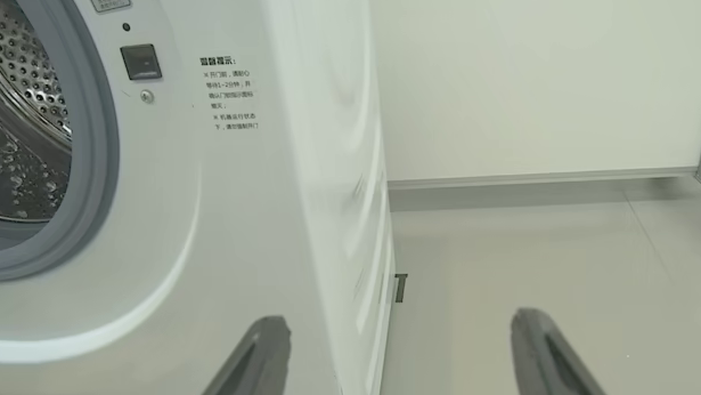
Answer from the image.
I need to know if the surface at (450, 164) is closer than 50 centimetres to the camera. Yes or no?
No.
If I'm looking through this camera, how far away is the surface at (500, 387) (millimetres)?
About 673 millimetres.
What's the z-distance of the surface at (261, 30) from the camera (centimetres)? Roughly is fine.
About 34 centimetres.
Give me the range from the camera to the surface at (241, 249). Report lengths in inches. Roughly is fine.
About 16 inches.
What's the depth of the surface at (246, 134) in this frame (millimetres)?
About 369 millimetres.
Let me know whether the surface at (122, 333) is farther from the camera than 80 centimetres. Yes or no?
No.
